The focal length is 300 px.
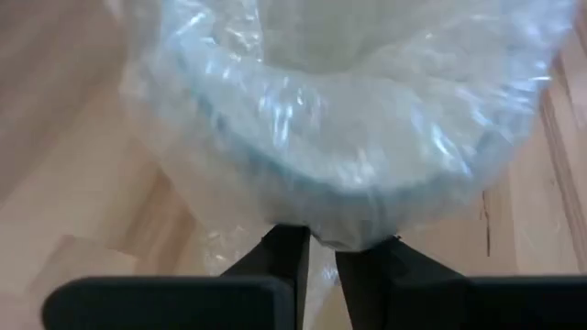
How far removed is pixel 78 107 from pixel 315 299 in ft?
0.659

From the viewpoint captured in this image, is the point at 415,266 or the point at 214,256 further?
the point at 214,256

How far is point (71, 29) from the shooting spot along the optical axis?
0.248 m

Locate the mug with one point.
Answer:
[357,109]

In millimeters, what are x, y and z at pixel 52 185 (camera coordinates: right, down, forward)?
(-142, 10, 172)

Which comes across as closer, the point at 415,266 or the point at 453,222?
the point at 415,266

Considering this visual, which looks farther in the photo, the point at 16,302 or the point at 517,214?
the point at 517,214

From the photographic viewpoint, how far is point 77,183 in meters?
0.173

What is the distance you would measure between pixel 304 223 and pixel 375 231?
1.9 centimetres

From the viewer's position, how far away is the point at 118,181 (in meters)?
0.174

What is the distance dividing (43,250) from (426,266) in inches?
7.23

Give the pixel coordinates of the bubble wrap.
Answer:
(323,236)

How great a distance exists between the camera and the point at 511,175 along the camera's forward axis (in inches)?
6.85

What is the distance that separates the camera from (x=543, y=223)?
6.25 inches

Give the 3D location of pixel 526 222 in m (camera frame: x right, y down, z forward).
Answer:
(0.125, 0.029, 0.159)

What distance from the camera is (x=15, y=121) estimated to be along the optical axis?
19.7 cm

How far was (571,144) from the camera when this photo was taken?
7.30 inches

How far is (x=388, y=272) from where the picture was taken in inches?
2.39

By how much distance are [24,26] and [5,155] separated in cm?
14.0
